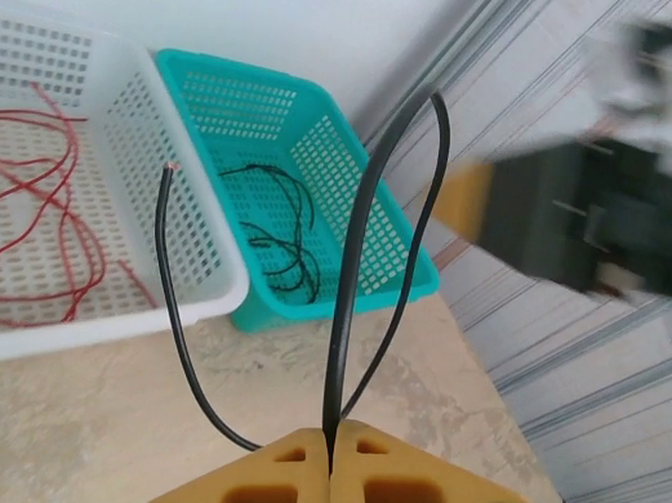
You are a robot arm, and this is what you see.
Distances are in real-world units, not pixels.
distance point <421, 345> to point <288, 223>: 24 cm.
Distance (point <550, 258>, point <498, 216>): 3 cm.
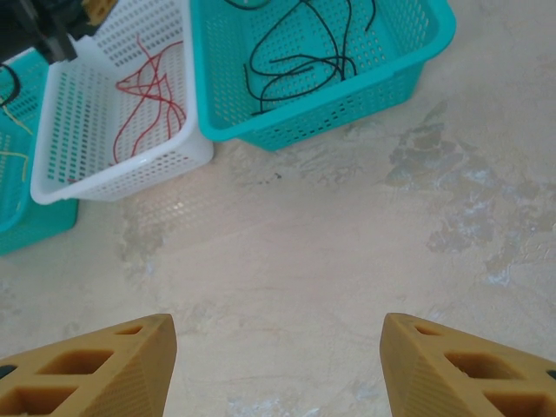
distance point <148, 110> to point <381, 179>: 40 cm.
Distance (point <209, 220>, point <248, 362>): 18 cm.
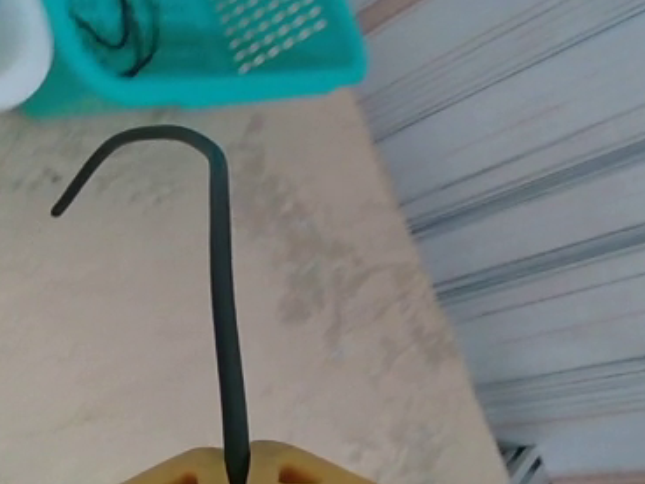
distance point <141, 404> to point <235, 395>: 32 cm.
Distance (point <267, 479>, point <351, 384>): 47 cm.
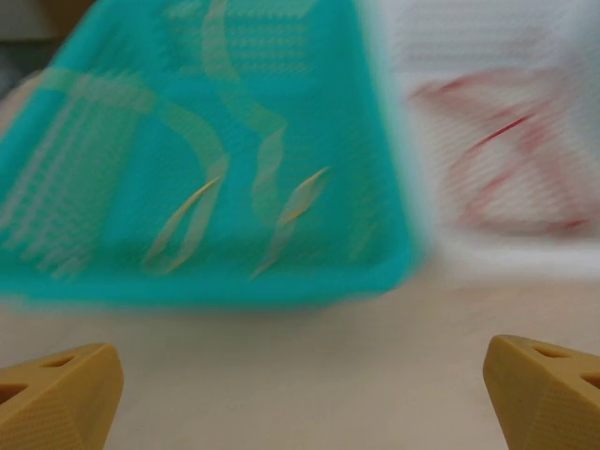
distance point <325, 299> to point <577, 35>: 43 cm.
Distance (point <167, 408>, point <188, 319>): 6 cm.
